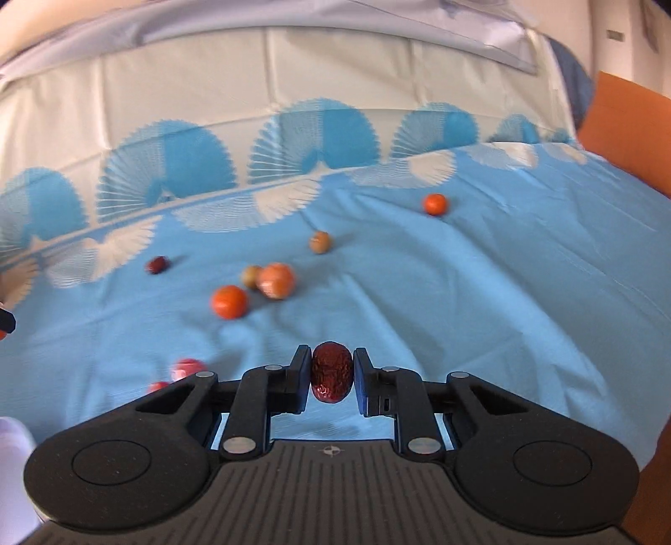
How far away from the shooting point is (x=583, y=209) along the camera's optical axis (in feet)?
1.487

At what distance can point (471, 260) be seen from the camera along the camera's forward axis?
34.0 centimetres

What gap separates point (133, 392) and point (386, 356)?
0.235 m

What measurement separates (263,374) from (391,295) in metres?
0.240

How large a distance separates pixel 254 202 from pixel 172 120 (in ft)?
0.725

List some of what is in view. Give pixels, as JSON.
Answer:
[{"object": "orange cushion", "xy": [629, 126]}]

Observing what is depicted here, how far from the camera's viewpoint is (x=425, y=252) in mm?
371

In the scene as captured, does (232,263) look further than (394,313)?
Yes

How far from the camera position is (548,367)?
22.0 cm

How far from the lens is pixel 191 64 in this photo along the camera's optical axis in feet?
1.364

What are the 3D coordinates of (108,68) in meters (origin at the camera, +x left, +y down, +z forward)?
(0.401, -0.379, 0.350)

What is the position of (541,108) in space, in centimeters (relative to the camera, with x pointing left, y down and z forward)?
(-65.0, -54.0, 71.4)

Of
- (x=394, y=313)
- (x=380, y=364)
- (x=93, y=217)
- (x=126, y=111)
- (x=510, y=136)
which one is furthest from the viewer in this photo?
(x=510, y=136)

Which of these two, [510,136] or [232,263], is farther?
[510,136]

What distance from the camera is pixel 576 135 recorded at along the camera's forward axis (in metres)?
0.805

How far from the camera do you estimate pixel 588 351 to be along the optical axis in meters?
0.224

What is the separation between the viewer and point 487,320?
0.905ft

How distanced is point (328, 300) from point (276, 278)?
0.190 feet
